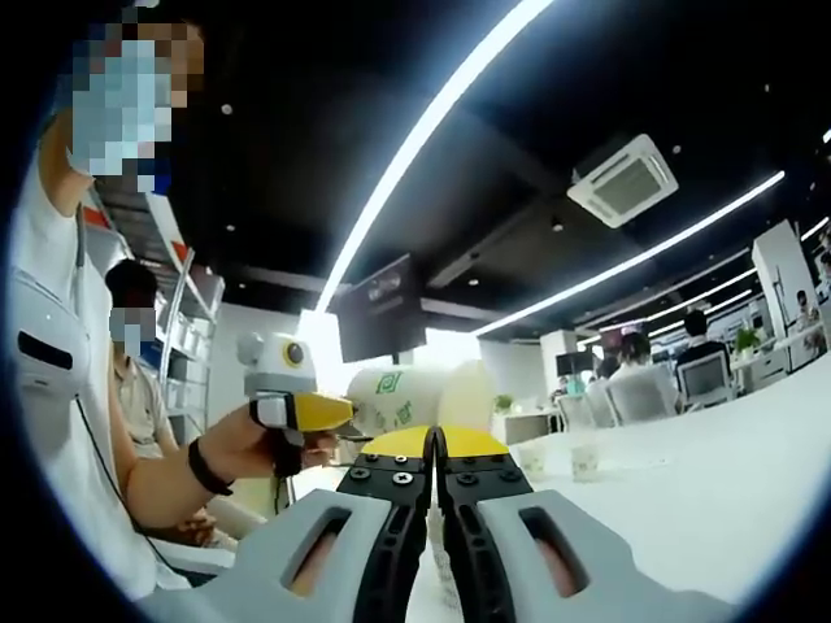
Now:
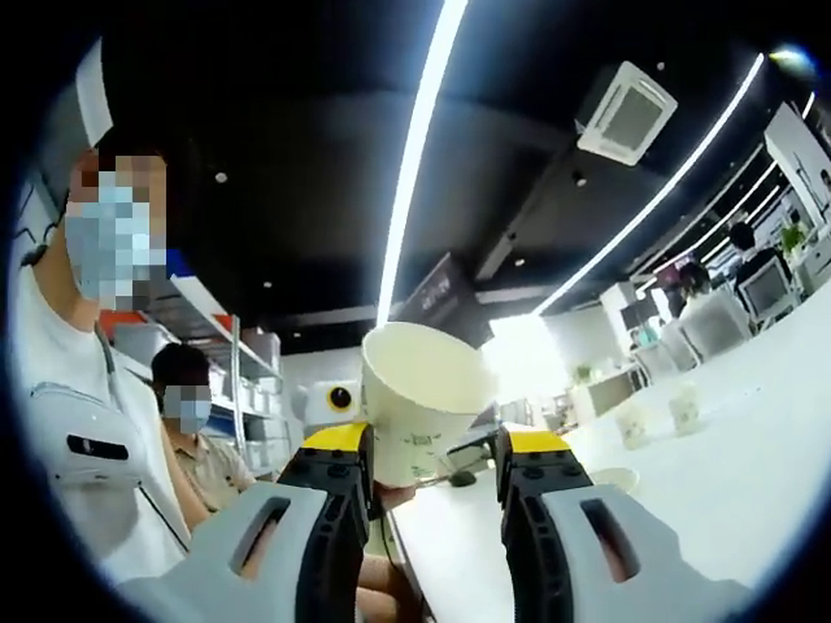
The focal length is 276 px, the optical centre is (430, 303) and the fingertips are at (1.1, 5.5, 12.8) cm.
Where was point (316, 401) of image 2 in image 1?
[272, 351]
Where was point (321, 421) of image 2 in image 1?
[275, 371]
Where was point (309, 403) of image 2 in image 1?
[265, 351]
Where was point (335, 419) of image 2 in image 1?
[290, 373]
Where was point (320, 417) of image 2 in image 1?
[274, 367]
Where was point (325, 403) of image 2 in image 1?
[280, 355]
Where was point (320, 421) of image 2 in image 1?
[273, 370]
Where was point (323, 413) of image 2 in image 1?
[278, 365]
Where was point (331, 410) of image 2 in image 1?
[286, 364]
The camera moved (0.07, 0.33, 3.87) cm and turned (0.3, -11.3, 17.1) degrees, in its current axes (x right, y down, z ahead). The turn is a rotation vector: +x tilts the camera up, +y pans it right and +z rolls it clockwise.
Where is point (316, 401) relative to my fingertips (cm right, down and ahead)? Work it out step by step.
Match in image 1: (272, 351)
Lens distortion: too large to triangulate
Depth ≈ 23.8 cm
Right of the camera ≈ -11.0 cm
Down from the camera ≈ 9.5 cm
Offset = (right, down, depth) - fingertips = (-11.0, 9.5, 23.8) - (1.1, 5.5, 12.8) = (-12.1, 4.0, 11.0) cm
Between the fingers? no
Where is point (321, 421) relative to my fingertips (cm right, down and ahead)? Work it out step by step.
Match in image 1: (275, 371)
Lens distortion: too large to triangulate
Depth ≈ 22.4 cm
Right of the camera ≈ -10.1 cm
Down from the camera ≈ 10.9 cm
Offset = (right, down, depth) - fingertips = (-10.1, 10.9, 22.4) - (1.1, 5.5, 12.8) = (-11.2, 5.4, 9.6) cm
Between the fingers? no
